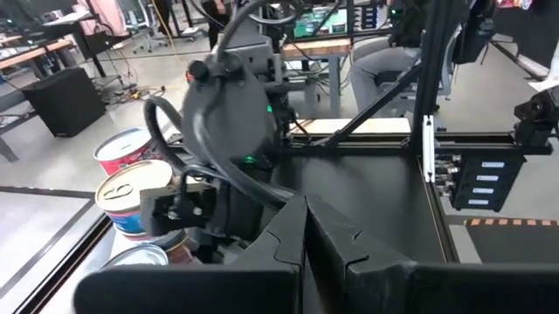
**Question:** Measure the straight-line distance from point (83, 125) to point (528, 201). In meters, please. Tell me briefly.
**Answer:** The 3D distance between point (83, 125) and point (528, 201) comes to 4.08m.

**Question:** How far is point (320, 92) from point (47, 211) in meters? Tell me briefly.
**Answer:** Point (47, 211) lies at a distance from point (320, 92) of about 2.54m.

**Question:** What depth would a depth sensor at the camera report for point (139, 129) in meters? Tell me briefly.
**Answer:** Looking through the camera, point (139, 129) is about 0.42m away.

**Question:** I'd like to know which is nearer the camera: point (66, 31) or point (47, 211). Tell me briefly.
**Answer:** Comparing point (66, 31) with point (47, 211), the nearer to the camera is point (47, 211).

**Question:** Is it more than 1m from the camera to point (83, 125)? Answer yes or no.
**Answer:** yes

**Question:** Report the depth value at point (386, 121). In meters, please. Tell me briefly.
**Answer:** In camera coordinates, point (386, 121) has a depth of 0.83m.

